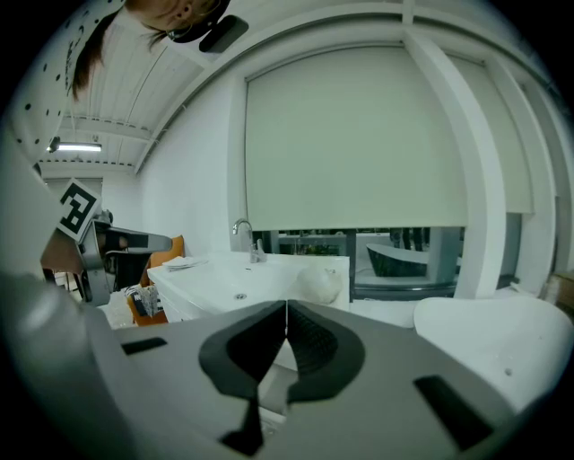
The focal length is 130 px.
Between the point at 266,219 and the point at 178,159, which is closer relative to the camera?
the point at 266,219

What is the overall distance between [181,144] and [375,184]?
1967 mm

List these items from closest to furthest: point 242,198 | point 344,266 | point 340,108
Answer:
1. point 344,266
2. point 340,108
3. point 242,198

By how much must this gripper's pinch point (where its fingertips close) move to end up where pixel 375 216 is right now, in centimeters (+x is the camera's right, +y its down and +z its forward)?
(51.1, -13.0, 59.0)

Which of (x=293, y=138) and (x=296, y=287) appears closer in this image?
(x=296, y=287)

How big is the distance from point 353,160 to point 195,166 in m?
1.319

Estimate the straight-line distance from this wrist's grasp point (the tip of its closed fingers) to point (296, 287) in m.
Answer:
0.407

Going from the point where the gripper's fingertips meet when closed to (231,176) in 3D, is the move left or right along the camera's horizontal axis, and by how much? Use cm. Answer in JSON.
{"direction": "left", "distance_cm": 41.0}

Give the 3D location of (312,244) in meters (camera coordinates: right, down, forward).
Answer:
(0.268, 0.165, 1.435)

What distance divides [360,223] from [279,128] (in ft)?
2.894

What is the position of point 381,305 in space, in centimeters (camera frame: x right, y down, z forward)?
(62.3, 50.7, 72.1)

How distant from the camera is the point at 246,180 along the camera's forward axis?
1.040 meters

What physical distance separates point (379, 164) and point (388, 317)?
35.26 inches

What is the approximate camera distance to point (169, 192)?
134.0 centimetres

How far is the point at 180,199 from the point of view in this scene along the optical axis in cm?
119.8

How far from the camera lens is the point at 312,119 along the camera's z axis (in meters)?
0.772

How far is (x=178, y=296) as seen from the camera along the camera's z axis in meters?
0.356

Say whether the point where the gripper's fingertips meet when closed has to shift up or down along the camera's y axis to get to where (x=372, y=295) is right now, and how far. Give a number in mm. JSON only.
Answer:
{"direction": "down", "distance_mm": 417}

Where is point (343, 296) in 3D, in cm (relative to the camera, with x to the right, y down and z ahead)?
(16.5, 19.5, 35.8)

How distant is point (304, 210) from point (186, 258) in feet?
2.724

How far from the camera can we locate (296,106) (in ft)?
2.636

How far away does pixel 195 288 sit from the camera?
594 mm

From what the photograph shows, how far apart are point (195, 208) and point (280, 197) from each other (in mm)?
803

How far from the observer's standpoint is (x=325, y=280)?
0.384m

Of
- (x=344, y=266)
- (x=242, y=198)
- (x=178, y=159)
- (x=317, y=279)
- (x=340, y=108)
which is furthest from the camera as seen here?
(x=178, y=159)

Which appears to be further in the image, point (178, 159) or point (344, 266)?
point (178, 159)

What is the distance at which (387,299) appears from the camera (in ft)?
2.513
